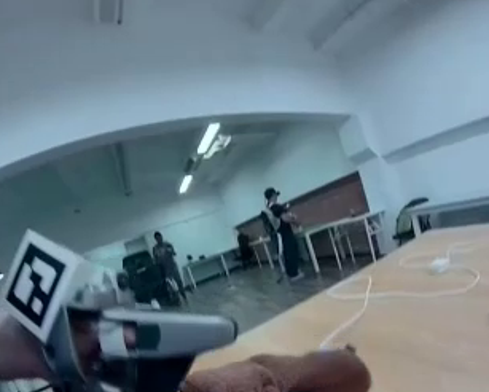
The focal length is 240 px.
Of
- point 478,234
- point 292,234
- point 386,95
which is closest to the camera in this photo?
point 478,234

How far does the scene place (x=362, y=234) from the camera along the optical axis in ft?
11.609

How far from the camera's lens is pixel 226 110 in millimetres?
2432

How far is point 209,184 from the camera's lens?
6.030 meters

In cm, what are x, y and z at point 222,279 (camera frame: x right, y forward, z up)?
(-54.0, 530.4, -189.1)

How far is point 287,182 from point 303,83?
2.282 m

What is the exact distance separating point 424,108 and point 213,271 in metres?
4.998

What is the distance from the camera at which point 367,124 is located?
319.4 centimetres

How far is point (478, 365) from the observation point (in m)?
0.145

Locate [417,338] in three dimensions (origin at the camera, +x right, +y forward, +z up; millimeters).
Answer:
(244, 243, -183)

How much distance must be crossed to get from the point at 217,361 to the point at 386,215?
338.2 centimetres

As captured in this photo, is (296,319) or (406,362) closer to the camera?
(406,362)

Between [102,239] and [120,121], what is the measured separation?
4114 mm

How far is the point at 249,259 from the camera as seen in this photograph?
209.47 inches

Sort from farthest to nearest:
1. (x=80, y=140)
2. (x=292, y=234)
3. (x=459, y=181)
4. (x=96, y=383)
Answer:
(x=292, y=234) → (x=459, y=181) → (x=80, y=140) → (x=96, y=383)

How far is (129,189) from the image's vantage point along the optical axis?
5.622 m

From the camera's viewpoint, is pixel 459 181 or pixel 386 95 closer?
pixel 459 181

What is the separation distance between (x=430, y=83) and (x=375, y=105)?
0.790m

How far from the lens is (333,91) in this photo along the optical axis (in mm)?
3135

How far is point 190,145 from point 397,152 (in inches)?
154.60

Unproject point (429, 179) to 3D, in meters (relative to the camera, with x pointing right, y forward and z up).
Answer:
(2.325, 2.682, 0.356)

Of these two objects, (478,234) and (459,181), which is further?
(459,181)

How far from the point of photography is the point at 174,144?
5024 mm
